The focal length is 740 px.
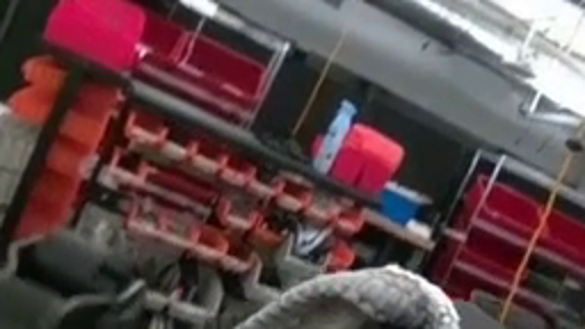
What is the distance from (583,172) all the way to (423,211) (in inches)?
49.80

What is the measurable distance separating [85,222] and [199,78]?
1691 mm

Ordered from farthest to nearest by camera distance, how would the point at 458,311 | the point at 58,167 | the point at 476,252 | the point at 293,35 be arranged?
1. the point at 293,35
2. the point at 476,252
3. the point at 58,167
4. the point at 458,311

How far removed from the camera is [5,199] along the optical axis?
2600mm

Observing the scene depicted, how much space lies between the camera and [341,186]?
2419 millimetres

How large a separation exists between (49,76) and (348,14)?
9.680ft

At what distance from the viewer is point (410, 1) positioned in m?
5.198

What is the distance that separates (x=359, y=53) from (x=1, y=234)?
3.188 m

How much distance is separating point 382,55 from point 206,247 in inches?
124.92

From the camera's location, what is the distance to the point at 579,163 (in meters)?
5.137

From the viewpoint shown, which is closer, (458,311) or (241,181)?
(458,311)

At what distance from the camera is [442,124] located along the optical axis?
5.134 metres

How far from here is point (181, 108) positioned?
2.360 meters

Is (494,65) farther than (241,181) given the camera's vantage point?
Yes

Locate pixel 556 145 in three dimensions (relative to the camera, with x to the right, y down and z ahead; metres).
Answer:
(1.925, -0.142, 5.255)

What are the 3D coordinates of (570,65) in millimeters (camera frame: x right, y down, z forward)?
(1979, -707, 5154)

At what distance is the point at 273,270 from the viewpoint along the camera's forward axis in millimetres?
2378

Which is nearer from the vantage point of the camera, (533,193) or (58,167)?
(58,167)

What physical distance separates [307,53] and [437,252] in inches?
63.79

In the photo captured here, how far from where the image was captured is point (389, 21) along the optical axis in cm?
521.4

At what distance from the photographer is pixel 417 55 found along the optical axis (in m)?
5.223

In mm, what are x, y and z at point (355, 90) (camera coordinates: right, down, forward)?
(442, -505, 5107)

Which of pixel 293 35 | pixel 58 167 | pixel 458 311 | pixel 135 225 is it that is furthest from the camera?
pixel 293 35
